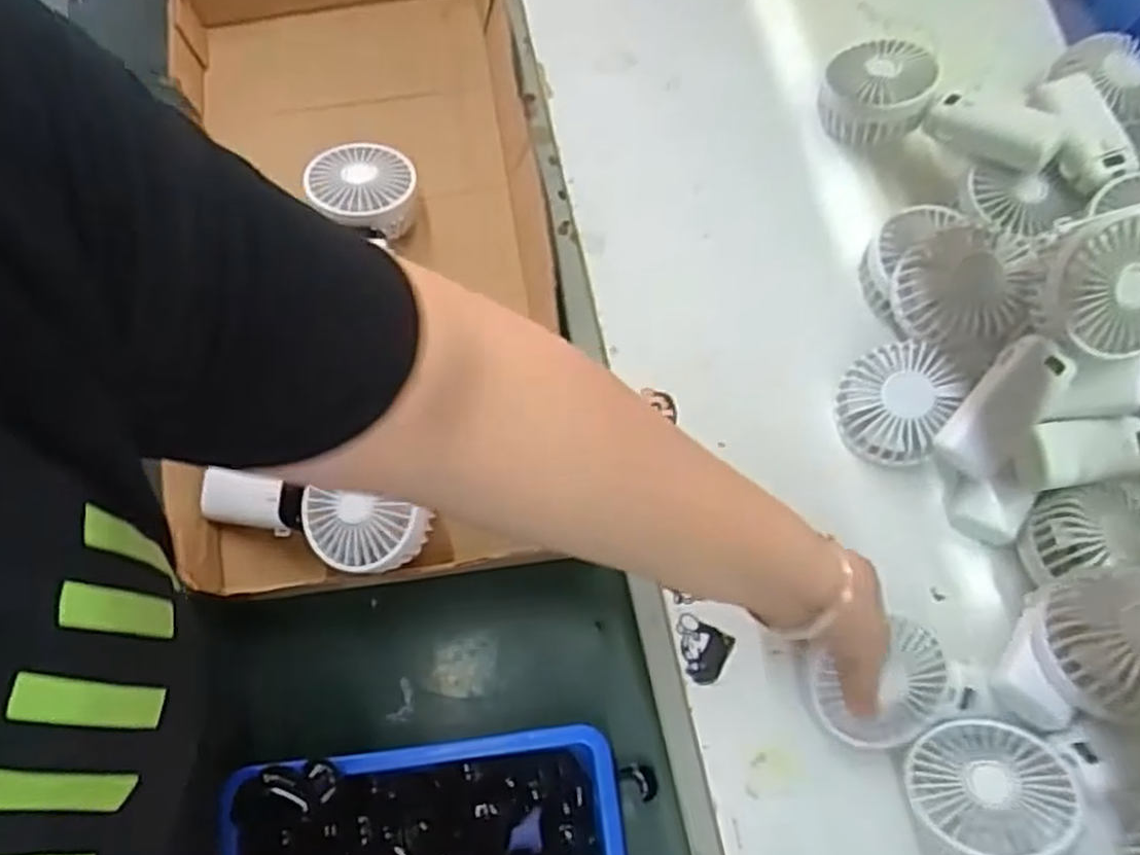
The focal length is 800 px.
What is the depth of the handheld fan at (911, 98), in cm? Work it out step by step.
Edges: (820, 86), (1058, 122)
Real size ≈ 19.0 cm
Apparent size = sqrt((1058 - 820)^2 + (122 - 86)^2) = 241 px
Depth = focal length * real size / apparent size = 800 * 19.0 / 241 = 63.1 cm
